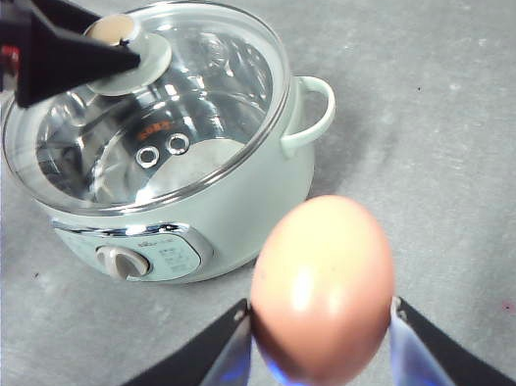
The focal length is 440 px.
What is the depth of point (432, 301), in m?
0.384
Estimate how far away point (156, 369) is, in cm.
8.8
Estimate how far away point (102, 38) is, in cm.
31.4
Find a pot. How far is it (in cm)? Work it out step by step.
Position in the image: (246, 212)
Endpoints: (81, 259), (242, 10)
Span in the image = sqrt((242 - 81)**2 + (259 - 10)**2) = 297 px
True span ~ 25.7 cm
Distance = focal length * true span / span in the image = 440 * 25.7 / 297 = 38.1 cm
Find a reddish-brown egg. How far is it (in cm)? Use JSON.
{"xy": [323, 286], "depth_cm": 11.3}
